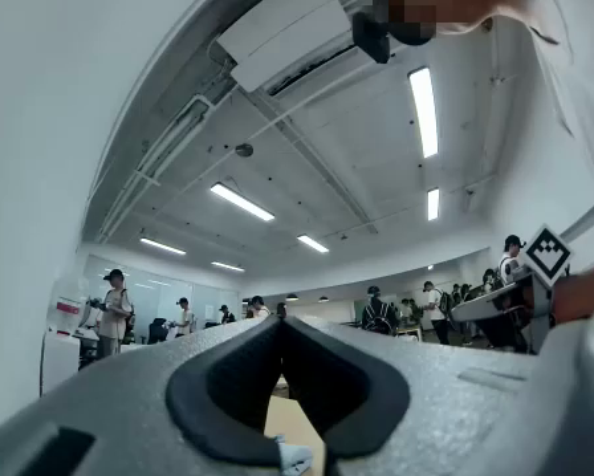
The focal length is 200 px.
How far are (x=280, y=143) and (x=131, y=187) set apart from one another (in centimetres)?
227.6

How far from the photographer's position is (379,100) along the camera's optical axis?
83.62 inches

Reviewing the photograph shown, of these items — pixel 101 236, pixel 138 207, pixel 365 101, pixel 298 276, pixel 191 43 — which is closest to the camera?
pixel 191 43

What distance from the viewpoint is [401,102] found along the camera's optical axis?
2138mm

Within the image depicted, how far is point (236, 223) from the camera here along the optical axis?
505.8cm

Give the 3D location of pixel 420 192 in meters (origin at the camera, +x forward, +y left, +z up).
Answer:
(3.971, -2.732, 0.934)

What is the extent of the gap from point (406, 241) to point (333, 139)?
3694 millimetres

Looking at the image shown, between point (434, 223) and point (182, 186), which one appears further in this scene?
point (434, 223)

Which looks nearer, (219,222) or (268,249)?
(219,222)

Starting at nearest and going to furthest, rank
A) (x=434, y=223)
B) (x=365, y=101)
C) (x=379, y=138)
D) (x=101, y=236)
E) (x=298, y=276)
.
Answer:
(x=365, y=101) < (x=379, y=138) < (x=101, y=236) < (x=434, y=223) < (x=298, y=276)

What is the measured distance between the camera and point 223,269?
6091 millimetres

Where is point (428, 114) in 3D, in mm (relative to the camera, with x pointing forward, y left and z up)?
(1620, -1372, 1210)

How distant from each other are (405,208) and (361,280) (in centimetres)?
219.7

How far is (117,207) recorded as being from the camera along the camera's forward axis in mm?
2529

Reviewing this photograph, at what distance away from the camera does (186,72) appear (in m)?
1.61

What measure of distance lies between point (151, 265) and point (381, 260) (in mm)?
6186

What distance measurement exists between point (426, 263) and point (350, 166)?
3346mm

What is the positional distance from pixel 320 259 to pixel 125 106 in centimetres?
582.8

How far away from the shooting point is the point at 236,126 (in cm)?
249.3

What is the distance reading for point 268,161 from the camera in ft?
10.39

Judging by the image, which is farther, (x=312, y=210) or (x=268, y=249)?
(x=268, y=249)

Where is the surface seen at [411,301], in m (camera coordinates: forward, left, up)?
(4.876, -3.011, -1.709)

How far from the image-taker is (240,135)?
2.64 m
